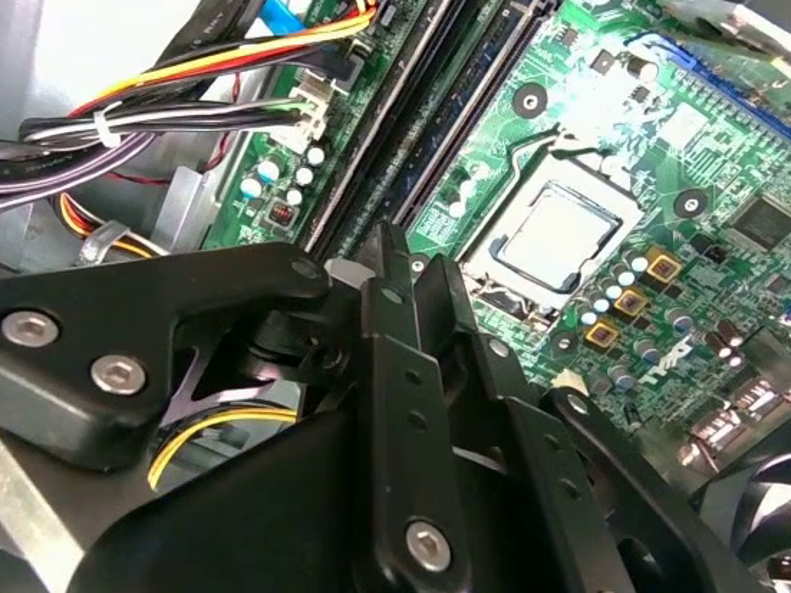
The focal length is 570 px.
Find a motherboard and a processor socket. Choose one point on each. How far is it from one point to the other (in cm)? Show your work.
Motherboard: at (567, 129), depth ≈ 20.1 cm
Processor socket: at (562, 218), depth ≈ 21.4 cm
Gap in the image plane ≈ 3.0 cm
Depth gap = 21.4 − 20.1 = 1.3 cm
Distance = √(gap in the image plane² + depth gap²) = √(3.0² + 1.3²) = 3.3 cm
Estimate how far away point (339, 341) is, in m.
0.112
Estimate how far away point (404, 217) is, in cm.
21.8
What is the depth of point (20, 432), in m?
0.070
